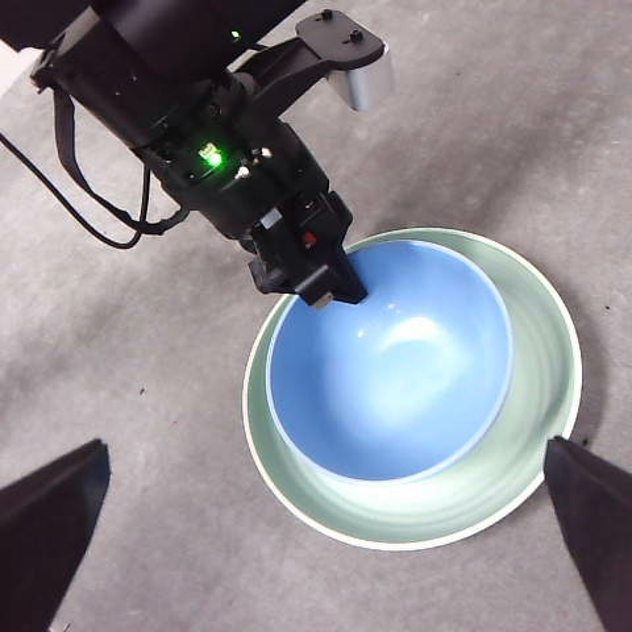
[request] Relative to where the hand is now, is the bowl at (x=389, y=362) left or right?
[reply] Right
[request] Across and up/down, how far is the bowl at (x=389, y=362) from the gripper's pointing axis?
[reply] Right 3.9 cm, then down 9.3 cm
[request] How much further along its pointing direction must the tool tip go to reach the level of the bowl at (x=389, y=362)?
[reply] 23.6 cm
